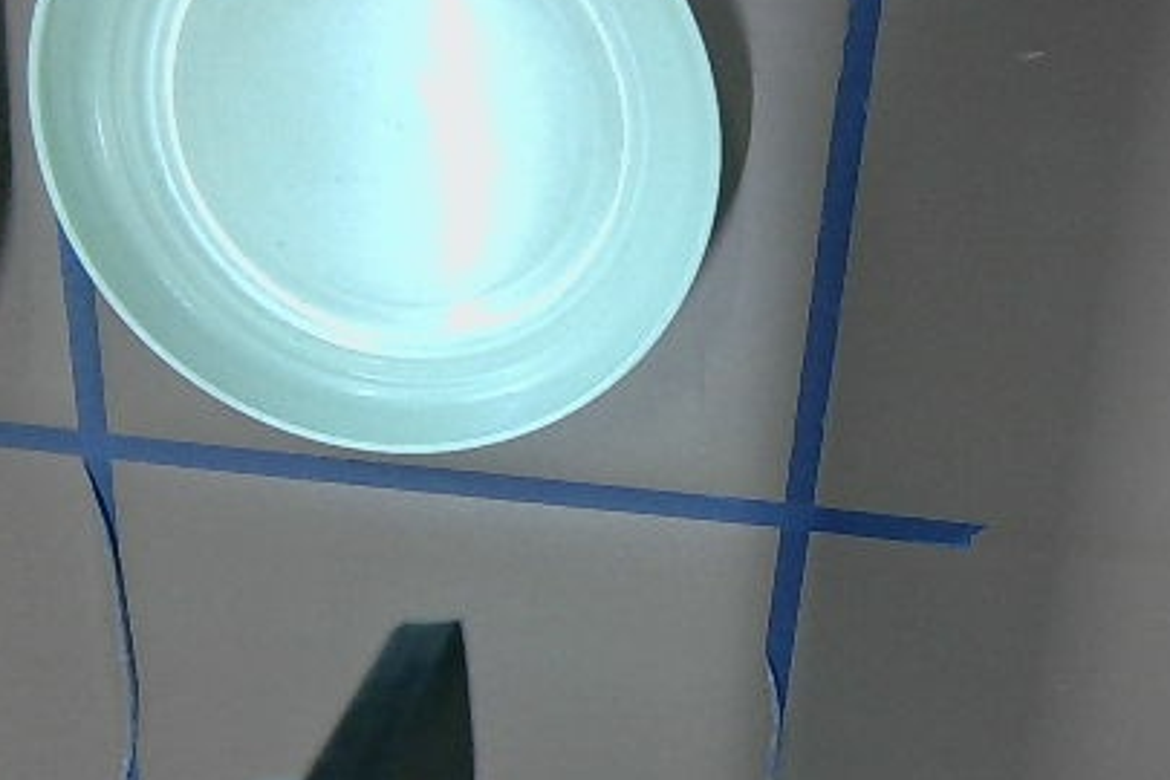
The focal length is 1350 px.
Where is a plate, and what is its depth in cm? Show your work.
Location: (377, 108)
Edge pixels: (33, 111), (717, 111)
Size in the image = 717 - 33 = 684 px
Real size: about 19.4 cm
Depth = focal length * real size / size in the image = 1350 * 19.4 / 684 = 38.3 cm
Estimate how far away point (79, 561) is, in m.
0.470
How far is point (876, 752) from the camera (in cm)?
49.2
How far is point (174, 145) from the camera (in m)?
0.400
